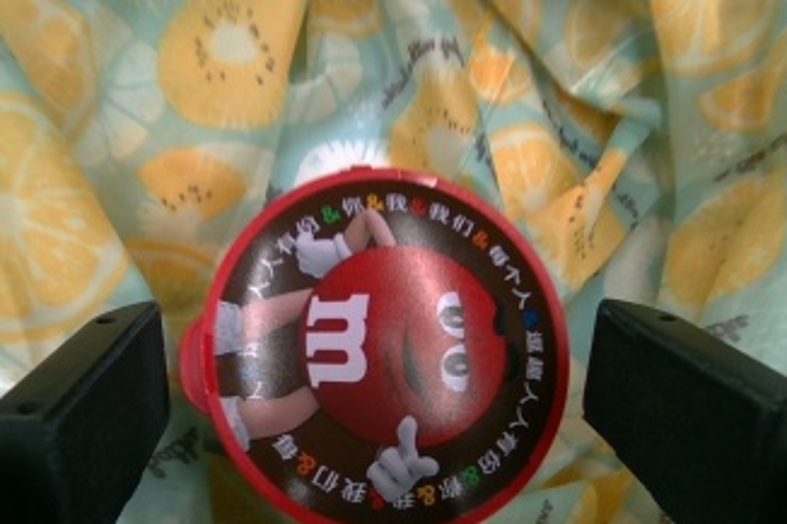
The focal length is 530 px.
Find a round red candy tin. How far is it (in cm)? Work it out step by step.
Position in the image: (375, 346)
Opposite edges: (217, 273), (552, 440)
Size in pixels = sqrt((552 - 217)^2 + (440 - 273)^2) = 374 px
Real size: about 6.3 cm
Depth = focal length * real size / size in pixels = 530 * 6.3 / 374 = 8.9 cm
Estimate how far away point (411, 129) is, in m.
0.163
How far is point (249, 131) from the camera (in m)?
0.143
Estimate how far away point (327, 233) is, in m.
0.090
